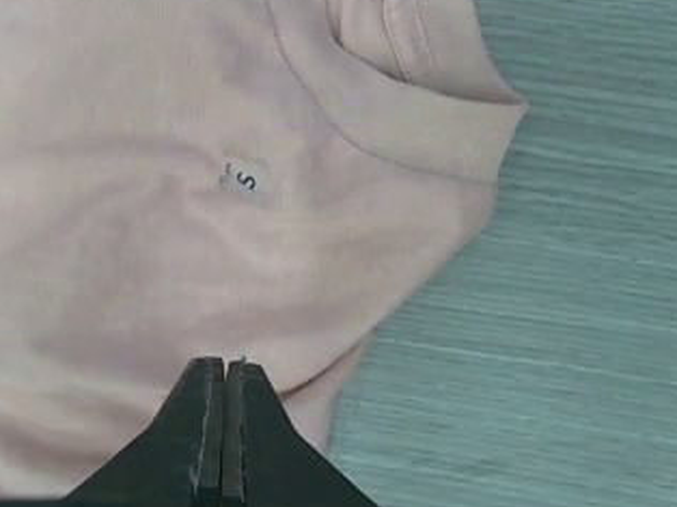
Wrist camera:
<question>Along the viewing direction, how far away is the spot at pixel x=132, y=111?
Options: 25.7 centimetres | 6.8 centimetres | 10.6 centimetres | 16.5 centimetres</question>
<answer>25.7 centimetres</answer>
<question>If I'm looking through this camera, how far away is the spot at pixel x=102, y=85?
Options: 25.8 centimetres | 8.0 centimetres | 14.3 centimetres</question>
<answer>25.8 centimetres</answer>
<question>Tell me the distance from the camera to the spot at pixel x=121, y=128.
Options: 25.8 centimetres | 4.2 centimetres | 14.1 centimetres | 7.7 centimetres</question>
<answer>25.8 centimetres</answer>
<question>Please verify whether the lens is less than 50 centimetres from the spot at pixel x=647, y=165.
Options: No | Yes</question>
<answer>Yes</answer>
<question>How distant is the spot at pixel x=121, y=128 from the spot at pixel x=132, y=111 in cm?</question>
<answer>0.6 centimetres.</answer>
